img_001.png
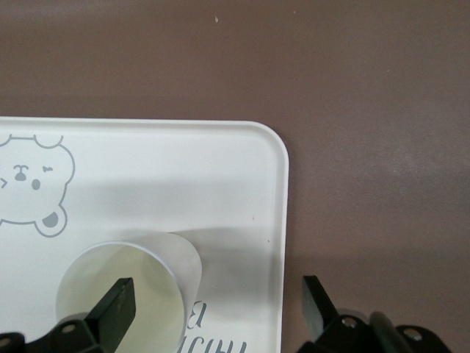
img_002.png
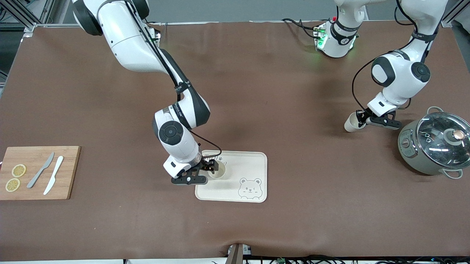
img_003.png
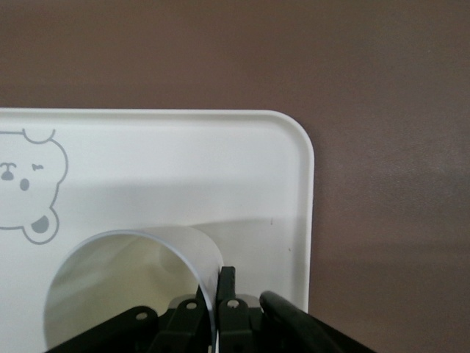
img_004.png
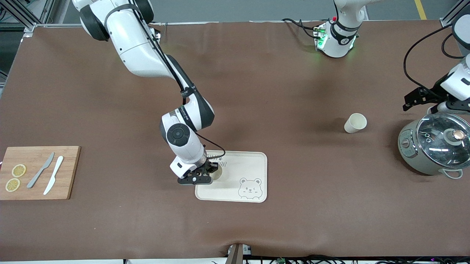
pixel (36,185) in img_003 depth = 0.223 meters
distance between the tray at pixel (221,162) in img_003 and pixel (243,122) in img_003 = 0.032 meters
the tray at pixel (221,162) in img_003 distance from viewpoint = 0.204 meters
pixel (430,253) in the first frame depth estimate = 0.219 meters
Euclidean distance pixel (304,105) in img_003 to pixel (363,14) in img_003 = 0.077 meters
